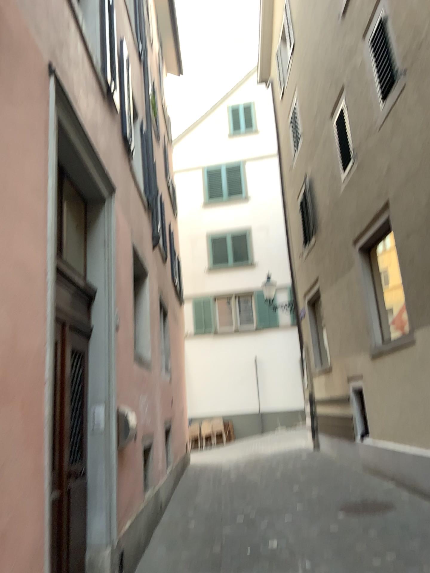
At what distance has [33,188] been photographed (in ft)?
8.17

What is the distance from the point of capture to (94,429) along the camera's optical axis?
3664 mm

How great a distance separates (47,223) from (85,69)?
184cm

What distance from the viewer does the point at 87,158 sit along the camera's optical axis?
3719mm

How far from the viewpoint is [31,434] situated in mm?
2209

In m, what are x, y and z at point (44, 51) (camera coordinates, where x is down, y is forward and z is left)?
(-1.37, 2.83, 1.01)

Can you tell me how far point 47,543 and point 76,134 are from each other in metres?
2.60

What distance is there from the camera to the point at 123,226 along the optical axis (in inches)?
193

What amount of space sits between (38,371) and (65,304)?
1.05 meters

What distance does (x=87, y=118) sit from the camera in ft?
12.2

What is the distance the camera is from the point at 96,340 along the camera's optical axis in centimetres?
393

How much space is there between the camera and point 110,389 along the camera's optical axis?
392cm

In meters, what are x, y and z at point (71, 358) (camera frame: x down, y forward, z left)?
(0.54, 3.54, 1.06)

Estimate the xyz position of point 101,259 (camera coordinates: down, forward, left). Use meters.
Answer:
(-0.22, 4.27, 1.02)

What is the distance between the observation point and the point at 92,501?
3.48m
